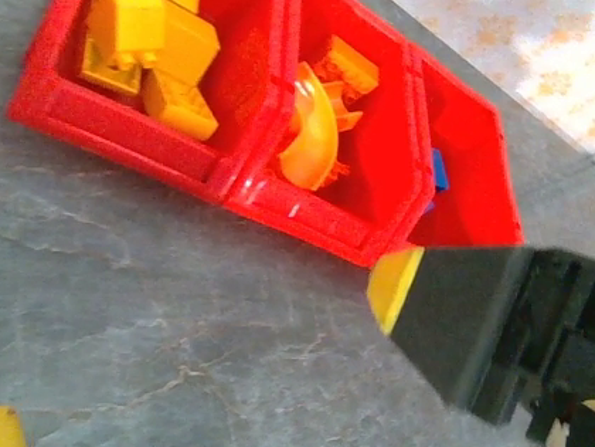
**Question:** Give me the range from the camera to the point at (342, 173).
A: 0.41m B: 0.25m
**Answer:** A

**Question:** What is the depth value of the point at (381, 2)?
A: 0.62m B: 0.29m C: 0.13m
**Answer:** A

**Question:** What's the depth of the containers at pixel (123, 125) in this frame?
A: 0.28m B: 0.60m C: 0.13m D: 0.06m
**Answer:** A

